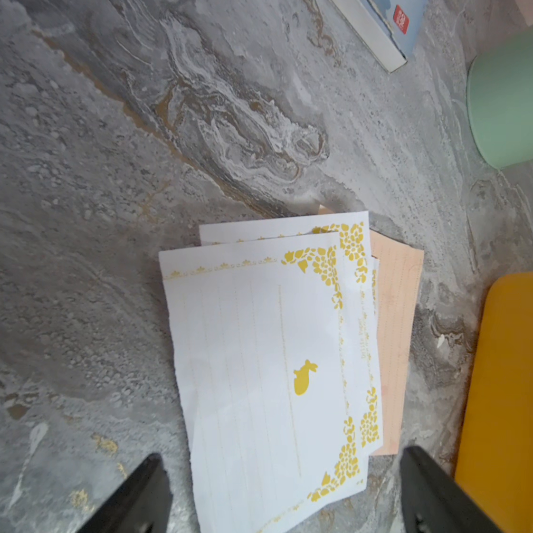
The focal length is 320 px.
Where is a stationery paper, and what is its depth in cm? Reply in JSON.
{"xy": [256, 304], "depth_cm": 15.8}
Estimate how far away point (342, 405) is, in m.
0.19
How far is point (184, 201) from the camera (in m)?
0.15
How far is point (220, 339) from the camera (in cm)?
14.7
